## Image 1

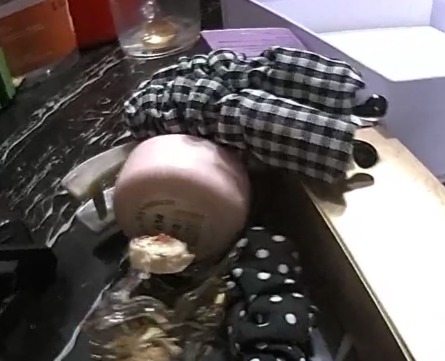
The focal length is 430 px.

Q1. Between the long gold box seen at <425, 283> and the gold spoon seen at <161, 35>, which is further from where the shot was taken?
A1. That would be the gold spoon.

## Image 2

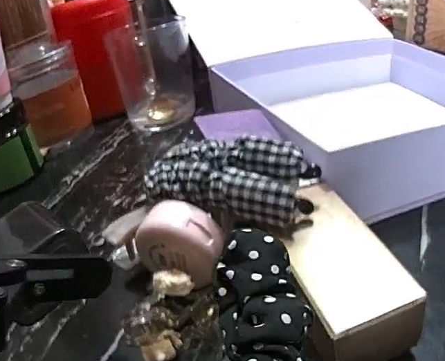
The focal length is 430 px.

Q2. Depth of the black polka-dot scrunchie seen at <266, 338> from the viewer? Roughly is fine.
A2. Close to 110 millimetres.

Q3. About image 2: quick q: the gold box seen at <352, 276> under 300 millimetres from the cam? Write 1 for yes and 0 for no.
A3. 1

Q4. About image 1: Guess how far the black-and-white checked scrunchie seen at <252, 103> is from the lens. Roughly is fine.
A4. 137 millimetres from the camera.

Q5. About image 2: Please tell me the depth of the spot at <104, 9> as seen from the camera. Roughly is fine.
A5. It's about 446 millimetres away.

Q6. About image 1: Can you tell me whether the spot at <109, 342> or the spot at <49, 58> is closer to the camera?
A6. That would be the spot at <109, 342>.

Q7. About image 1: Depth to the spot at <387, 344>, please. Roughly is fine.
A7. 96 millimetres or so.

